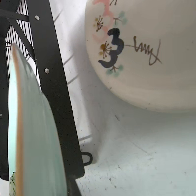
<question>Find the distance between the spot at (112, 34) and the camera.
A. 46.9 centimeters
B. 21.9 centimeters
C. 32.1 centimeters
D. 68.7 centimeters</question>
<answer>B. 21.9 centimeters</answer>
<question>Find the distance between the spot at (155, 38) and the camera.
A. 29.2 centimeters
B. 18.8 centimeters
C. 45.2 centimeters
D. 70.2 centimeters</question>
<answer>B. 18.8 centimeters</answer>
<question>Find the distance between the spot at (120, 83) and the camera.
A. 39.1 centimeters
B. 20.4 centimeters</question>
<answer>B. 20.4 centimeters</answer>
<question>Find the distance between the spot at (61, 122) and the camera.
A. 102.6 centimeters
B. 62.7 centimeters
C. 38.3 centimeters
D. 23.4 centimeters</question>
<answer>D. 23.4 centimeters</answer>
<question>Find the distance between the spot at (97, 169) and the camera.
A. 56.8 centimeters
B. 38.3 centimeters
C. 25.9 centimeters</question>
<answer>C. 25.9 centimeters</answer>
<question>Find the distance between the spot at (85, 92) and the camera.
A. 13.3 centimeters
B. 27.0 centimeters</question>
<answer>B. 27.0 centimeters</answer>
